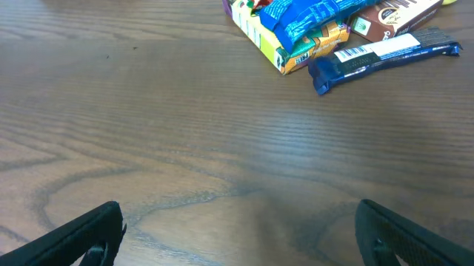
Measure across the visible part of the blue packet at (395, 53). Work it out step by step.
Physical size ≈ 13.0 cm
Opposite edges: (313, 77), (451, 38)
Apparent size = √((451 − 313)² + (77 − 38)²) = 143 px
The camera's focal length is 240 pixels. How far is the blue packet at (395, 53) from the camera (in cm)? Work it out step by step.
Depth = focal length × physical size ÷ apparent size = 240 × 13.0 ÷ 143 = 21.8 cm
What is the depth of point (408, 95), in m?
0.216
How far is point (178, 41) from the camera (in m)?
0.308
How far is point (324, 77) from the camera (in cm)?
22.1
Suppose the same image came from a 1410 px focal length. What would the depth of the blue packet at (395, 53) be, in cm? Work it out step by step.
Depth = focal length × physical size ÷ apparent size = 1410 × 13.0 ÷ 143 = 128.2 cm
